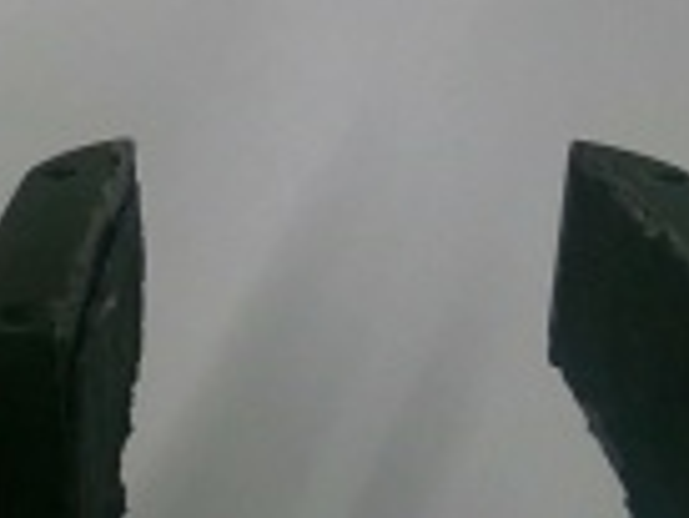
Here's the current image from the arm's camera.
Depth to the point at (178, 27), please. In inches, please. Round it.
8 inches
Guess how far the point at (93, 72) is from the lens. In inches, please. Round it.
8 inches
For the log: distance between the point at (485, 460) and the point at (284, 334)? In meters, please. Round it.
0.04 meters
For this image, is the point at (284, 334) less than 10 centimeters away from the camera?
no
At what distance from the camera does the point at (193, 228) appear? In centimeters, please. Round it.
19 centimeters
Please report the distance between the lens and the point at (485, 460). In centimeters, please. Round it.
18 centimeters
